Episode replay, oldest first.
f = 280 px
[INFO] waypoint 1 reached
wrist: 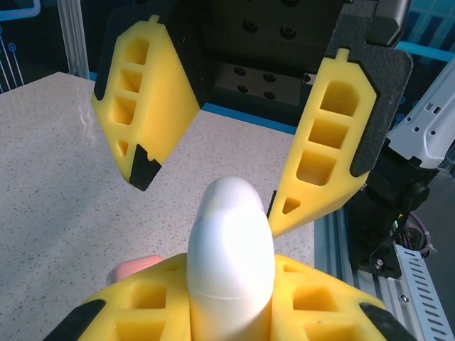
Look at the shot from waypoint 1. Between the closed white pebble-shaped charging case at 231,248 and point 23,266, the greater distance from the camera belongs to point 23,266.
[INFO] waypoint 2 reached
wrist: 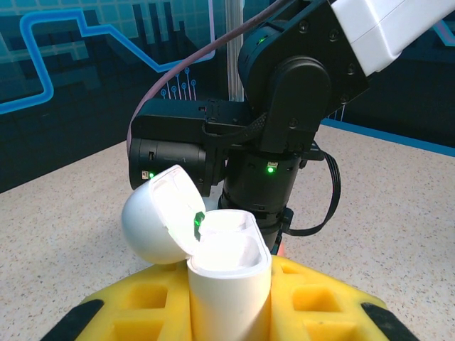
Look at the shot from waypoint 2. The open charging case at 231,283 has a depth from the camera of 60 millimeters.
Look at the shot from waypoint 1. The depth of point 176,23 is 106 millimeters.
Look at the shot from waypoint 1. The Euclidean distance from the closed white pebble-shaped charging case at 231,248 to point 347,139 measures 51 millimeters.
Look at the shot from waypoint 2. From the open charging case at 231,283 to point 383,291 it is 343 millimeters.
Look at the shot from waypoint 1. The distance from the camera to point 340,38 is 85 millimeters.
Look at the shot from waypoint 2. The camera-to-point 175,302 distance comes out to 62 millimeters.
